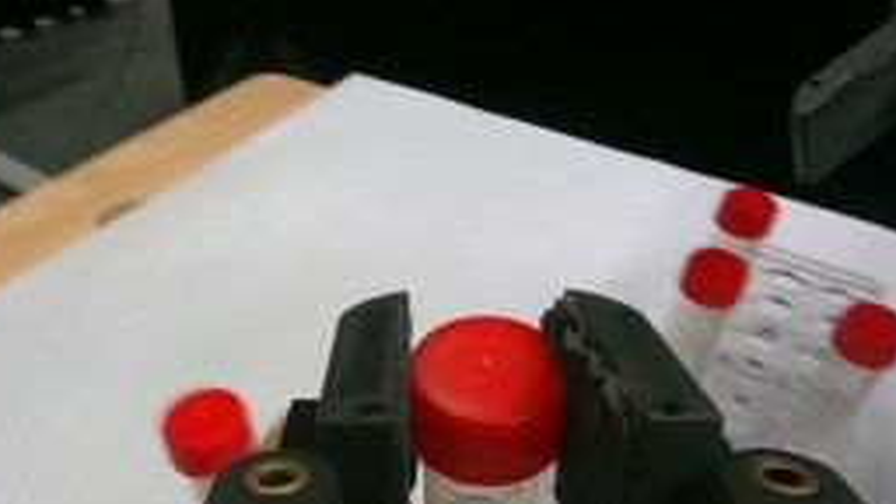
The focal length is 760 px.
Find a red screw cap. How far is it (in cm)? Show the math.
Pixel: (208, 432)
Opposite edges: (170, 444), (246, 419)
Size in the image = √((246 − 170)² + (444 − 419)²) = 80 px
True size ≈ 1.8 cm
Distance from the camera = focal length × true size ÷ size in the image = 760 × 1.8 ÷ 80 = 17.1 cm
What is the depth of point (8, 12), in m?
2.137
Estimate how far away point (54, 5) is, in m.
2.246
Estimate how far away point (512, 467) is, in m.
0.092
